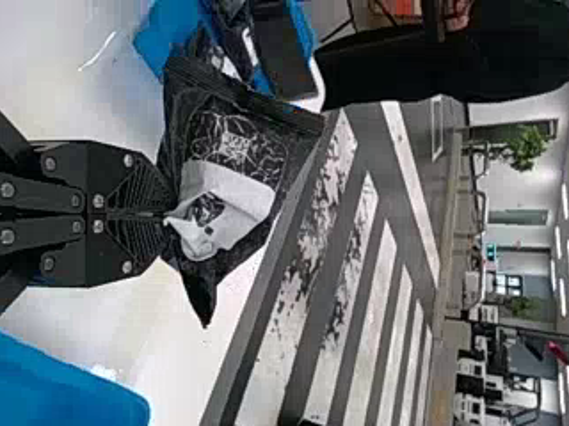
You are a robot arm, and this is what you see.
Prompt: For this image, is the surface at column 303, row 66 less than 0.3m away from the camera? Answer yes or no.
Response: No

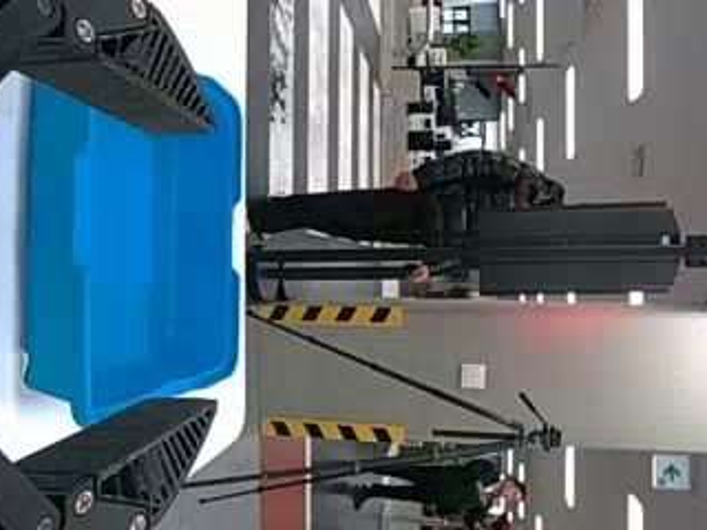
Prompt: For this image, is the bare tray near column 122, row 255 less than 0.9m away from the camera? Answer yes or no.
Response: Yes

